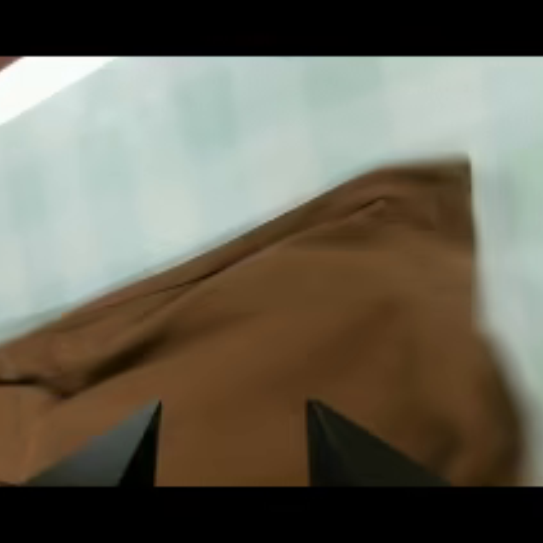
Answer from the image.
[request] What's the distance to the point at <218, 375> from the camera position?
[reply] 13 inches from the camera.
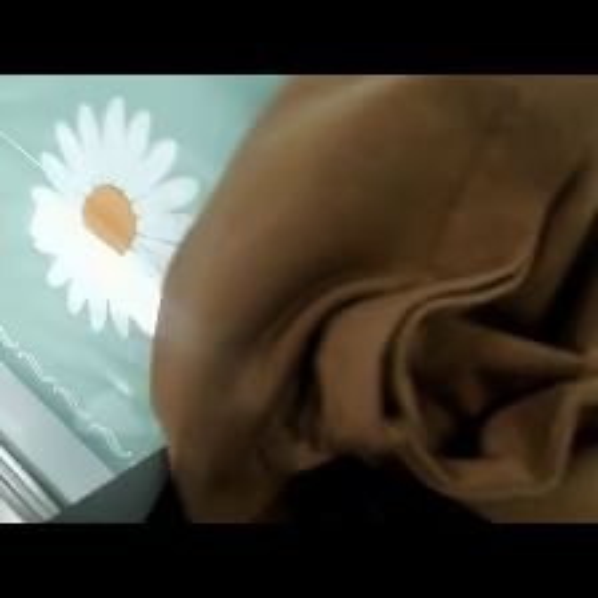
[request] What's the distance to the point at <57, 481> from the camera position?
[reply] 17 inches from the camera.
